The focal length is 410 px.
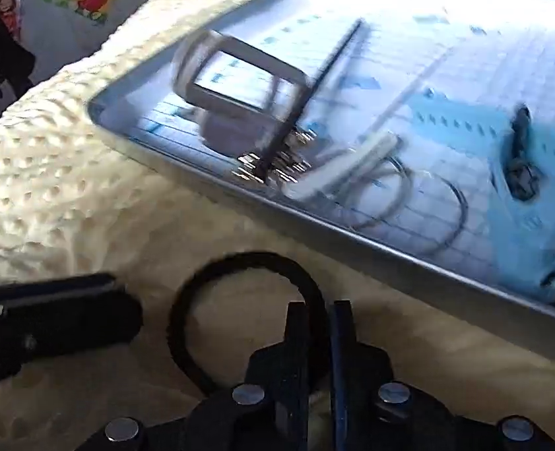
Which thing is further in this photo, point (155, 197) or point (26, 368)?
point (155, 197)

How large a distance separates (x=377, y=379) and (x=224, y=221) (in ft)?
0.324

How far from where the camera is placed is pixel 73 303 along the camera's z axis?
0.111 meters

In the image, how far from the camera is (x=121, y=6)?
5.872ft

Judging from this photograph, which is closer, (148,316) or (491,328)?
(491,328)

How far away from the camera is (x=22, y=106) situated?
466mm

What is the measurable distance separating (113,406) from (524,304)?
0.127 meters

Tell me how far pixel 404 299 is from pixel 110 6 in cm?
220.2

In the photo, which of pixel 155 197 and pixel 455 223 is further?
pixel 155 197

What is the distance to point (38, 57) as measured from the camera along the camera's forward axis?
1.648m

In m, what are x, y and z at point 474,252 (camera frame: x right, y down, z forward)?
(0.064, 0.009, 0.121)

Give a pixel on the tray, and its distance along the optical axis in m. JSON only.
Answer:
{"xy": [440, 288], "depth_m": 0.096}

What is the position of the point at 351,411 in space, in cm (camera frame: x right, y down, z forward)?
(1.4, 3.8, 7.5)

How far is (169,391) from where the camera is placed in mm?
120

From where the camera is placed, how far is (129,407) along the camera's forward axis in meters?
0.120

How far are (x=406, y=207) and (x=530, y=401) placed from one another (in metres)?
0.082

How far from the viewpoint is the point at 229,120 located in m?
0.187

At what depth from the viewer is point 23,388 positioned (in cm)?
13.3
